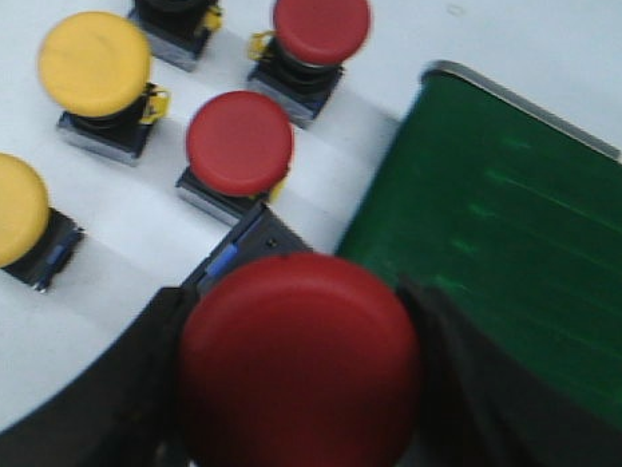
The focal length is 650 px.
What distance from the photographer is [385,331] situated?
4.06 inches

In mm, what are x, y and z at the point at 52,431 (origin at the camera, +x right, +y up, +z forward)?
(-28, -22, 74)

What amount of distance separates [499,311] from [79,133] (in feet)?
0.580

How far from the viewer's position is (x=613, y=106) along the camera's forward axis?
34.1cm

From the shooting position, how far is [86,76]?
219 millimetres

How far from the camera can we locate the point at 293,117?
301 mm

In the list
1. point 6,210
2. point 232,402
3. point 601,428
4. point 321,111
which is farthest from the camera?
point 321,111

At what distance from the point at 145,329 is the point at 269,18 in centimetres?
24.3

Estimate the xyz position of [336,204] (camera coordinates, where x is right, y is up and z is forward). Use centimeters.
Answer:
(1.2, 1.4, 30.6)

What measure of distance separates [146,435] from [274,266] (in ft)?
0.104

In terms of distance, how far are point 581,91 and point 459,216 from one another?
146mm

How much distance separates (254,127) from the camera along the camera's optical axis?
22.6cm

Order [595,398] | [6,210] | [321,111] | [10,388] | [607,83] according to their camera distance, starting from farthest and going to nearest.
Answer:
[607,83]
[321,111]
[10,388]
[595,398]
[6,210]

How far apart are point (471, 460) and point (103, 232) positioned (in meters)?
0.229

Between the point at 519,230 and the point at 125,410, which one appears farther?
the point at 519,230

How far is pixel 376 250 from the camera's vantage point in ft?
0.766

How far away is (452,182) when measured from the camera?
24.3 centimetres

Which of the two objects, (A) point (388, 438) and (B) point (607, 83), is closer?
(A) point (388, 438)

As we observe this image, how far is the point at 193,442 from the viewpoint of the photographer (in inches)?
4.02

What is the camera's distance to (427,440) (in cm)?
10.6

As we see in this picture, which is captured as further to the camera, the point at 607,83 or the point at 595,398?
the point at 607,83

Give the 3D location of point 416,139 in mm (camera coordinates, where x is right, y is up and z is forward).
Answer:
(39, 35, 244)
